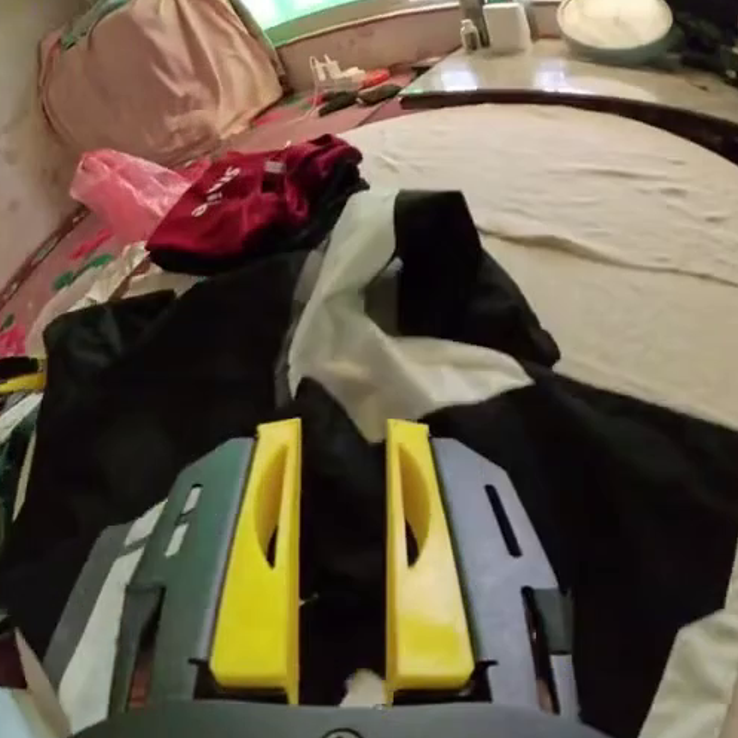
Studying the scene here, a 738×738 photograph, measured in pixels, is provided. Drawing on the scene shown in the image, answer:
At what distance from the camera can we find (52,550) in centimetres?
32.3

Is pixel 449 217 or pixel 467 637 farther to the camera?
pixel 449 217

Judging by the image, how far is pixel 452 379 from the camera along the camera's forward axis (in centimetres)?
31.3

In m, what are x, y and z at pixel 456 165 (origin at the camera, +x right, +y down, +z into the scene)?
(0.135, -0.311, 0.597)

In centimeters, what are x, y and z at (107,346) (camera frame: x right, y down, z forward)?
(-33.6, -3.8, 47.6)

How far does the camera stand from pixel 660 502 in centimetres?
22.9

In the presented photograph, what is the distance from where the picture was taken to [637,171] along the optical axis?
493 mm

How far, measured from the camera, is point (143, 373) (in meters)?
0.425

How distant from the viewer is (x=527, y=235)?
17.93 inches

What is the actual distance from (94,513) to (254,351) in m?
0.240

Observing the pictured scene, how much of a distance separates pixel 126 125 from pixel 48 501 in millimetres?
1692

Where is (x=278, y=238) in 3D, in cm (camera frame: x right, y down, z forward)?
(-11.1, -16.6, 50.7)

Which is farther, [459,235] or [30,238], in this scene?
[30,238]

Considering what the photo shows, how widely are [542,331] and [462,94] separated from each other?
2.205 feet

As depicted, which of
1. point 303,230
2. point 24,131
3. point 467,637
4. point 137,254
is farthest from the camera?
point 24,131

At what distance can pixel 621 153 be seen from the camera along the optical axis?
528mm

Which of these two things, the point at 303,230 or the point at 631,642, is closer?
the point at 631,642

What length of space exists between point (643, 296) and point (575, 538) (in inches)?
10.39

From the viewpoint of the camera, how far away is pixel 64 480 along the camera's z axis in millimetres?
367

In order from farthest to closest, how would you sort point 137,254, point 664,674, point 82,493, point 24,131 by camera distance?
point 24,131, point 137,254, point 82,493, point 664,674

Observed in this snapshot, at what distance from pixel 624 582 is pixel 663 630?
0.042 metres

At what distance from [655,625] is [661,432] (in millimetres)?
136

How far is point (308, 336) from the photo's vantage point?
383 mm
